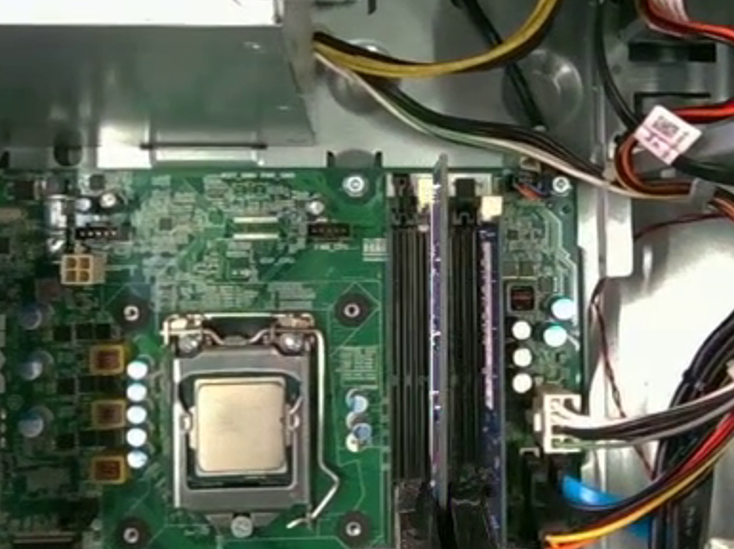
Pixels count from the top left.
How wide is the CPU socket near 243,365, so I know how far to open the claw (inches)? Reply in plain English.
Approximately 1.8 inches.
How wide is the silver square processor socket near 239,435, so I know how far to open the claw (inches)? Reply in plain English.
Approximately 1.2 inches.
